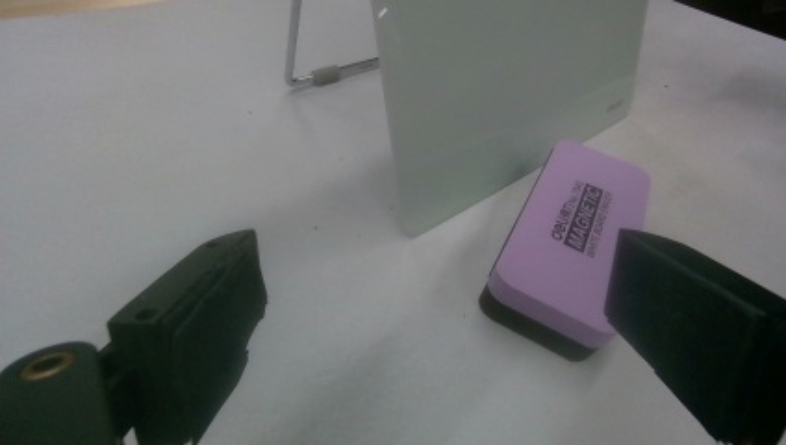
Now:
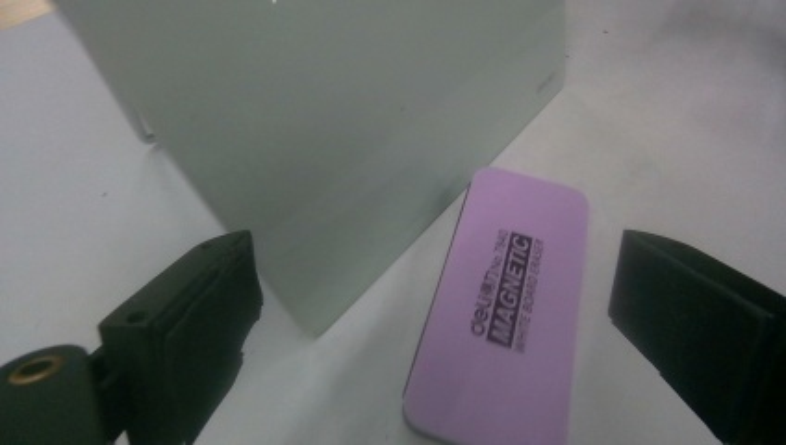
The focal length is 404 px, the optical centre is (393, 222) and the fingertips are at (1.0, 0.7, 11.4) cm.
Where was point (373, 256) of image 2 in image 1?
[465, 188]
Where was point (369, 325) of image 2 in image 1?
[455, 239]
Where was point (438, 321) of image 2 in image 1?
[525, 225]
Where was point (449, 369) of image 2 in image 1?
[532, 256]
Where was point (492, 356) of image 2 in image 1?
[567, 255]
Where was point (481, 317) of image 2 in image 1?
[559, 229]
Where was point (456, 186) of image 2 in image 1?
[534, 161]
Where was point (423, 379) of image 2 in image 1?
[511, 257]
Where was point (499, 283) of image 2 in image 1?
[575, 212]
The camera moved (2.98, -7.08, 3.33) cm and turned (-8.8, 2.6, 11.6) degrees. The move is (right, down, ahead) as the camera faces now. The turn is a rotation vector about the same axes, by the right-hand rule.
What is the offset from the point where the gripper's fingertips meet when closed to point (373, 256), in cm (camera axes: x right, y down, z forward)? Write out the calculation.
Match in image 1: (465, 188)
Lens distortion: small
Corrected for the turn = (465, 188) rotated by (8.8, -2.6, -11.6) degrees = (433, 113)
Shift in y = 113 − 256 = -143 px
Pixels from centre = 113 − 222 = -109 px
Depth = (focal length × move down − pixels from centre × move ahead) / shift = (404 × (-7.08) − (-109) × 3.33) / (-143) = (-2860.32 − (-362.97)) / (-143) = -2497.35 / (-143) = 17.5 cm
Right of the camera = (x − centre x) × depth / focal length = (373 − 393) × 17.5 / 404 = -0.9 cm
Down from the camera = (y − centre y) × depth / focal length = (256 − 222) × 17.5 / 404 = 1.5 cm
From the fingertips = (right, down, depth) − fingertips = (-0.9, 1.5, 17.5) − (1.0, 0.7, 11.4) = (-1.9, 0.8, 6.1) cm
Would the fingertips close on that exact spot? no
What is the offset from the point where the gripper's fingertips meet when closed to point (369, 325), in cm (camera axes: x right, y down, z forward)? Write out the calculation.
Match in image 1: (455, 239)
Lens distortion: small
Corrected for the turn = (455, 239) rotated by (8.8, -2.6, -11.6) degrees = (433, 166)
Shift in y = 166 − 325 = -159 px
Pixels from centre = 166 − 222 = -56 px
Depth = (focal length × move down − pixels from centre × move ahead) / shift = (404 × (-7.08) − (-56) × 3.33) / (-159) = (-2860.32 − (-186.48)) / (-159) = -2673.84 / (-159) = 16.8 cm
Right of the camera = (x − centre x) × depth / focal length = (369 − 393) × 16.8 / 404 = -1.0 cm
Down from the camera = (y − centre y) × depth / focal length = (325 − 222) × 16.8 / 404 = 4.3 cm
From the fingertips = (right, down, depth) − fingertips = (-1.0, 4.3, 16.8) − (1.0, 0.7, 11.4) = (-2.0, 3.6, 5.4) cm
Would the fingertips close on that exact spot? no
